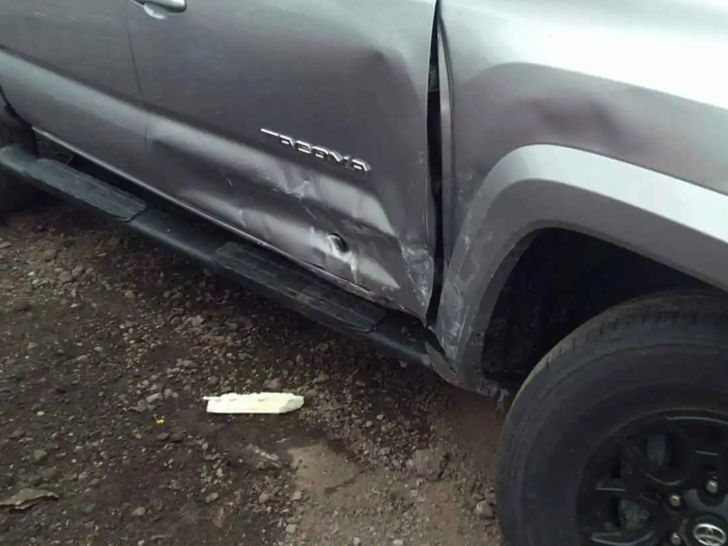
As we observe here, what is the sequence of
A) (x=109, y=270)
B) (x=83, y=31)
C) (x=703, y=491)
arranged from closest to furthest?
(x=703, y=491) → (x=83, y=31) → (x=109, y=270)

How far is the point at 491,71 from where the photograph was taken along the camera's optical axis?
1.85 metres

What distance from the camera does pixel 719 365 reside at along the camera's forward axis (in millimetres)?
1607

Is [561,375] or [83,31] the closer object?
[561,375]

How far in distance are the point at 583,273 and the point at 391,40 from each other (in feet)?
2.05

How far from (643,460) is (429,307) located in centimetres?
63

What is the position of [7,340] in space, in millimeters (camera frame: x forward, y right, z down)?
(3518, -1217, 229)

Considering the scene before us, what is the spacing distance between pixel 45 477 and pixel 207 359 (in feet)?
2.14

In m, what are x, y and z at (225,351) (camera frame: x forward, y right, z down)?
(3.33, -0.45, 0.26)

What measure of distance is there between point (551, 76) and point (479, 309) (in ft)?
1.70

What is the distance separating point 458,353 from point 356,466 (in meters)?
0.77

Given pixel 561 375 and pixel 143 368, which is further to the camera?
pixel 143 368

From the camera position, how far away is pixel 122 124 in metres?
3.05

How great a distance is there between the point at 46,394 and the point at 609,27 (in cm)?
221

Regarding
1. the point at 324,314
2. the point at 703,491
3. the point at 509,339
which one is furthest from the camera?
the point at 324,314

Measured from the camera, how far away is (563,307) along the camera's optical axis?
84.7 inches

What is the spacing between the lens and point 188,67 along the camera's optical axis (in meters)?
2.62

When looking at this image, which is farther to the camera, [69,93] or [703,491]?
[69,93]

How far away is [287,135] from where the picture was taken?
2422 mm

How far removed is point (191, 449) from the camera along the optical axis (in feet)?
9.49

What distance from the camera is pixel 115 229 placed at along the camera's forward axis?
424 cm

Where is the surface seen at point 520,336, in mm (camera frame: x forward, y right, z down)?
(2144, 337, 136)

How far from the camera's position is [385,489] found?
2688 mm
